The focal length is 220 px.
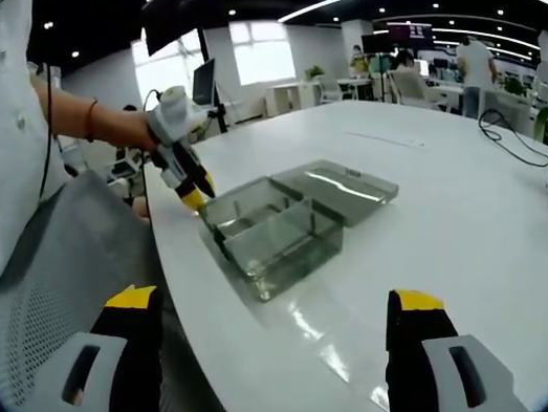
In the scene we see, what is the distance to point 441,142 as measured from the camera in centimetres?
46.4

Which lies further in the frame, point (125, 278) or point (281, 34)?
point (281, 34)

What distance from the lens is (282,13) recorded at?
4.00 m

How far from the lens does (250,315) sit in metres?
0.20

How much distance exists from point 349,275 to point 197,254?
19.5 centimetres

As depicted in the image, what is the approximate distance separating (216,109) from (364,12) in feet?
18.45

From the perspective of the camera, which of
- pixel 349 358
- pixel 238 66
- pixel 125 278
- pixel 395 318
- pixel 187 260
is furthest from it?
pixel 238 66

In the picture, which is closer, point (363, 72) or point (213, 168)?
point (213, 168)

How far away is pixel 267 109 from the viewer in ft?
15.95

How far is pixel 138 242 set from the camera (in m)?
0.30

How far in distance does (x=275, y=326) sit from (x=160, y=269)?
0.672ft

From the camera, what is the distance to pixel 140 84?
138.63 inches

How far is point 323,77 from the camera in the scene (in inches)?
131.27

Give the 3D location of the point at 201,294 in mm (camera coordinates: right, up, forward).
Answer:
(-80, -99, 225)

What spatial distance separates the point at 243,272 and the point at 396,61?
91.98 inches

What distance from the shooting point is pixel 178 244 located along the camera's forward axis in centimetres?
30.8

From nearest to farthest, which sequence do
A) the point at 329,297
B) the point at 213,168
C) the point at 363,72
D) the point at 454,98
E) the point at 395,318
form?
the point at 395,318
the point at 329,297
the point at 213,168
the point at 454,98
the point at 363,72

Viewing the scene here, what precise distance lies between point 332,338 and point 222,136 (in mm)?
844

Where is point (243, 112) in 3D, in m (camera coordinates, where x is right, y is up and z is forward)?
(-0.722, 2.189, 4.863)

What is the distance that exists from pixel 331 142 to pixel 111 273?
56.7cm

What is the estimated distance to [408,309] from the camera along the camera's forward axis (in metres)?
0.08

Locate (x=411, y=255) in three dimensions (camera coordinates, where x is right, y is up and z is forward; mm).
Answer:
(154, -58, 212)

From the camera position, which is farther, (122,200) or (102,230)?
(122,200)
